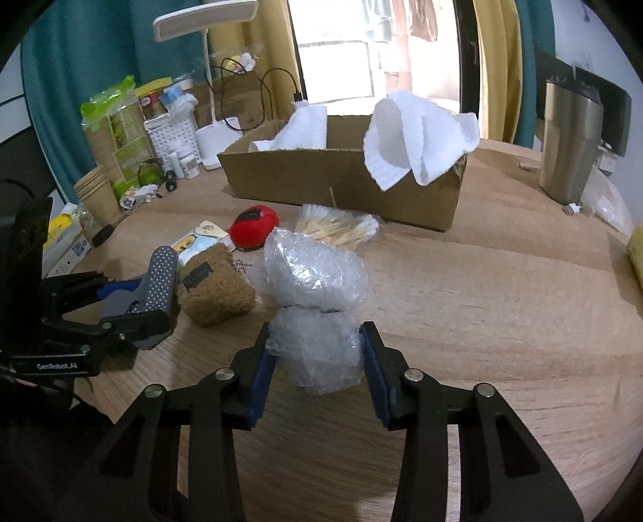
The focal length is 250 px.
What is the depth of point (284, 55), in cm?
44.7
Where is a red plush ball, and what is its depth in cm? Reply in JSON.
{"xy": [253, 225], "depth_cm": 20.9}
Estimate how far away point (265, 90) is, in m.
0.44
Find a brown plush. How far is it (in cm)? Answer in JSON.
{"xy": [213, 292], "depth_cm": 15.6}
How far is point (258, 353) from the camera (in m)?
0.09
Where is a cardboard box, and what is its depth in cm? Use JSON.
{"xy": [297, 176], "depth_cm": 22.9}
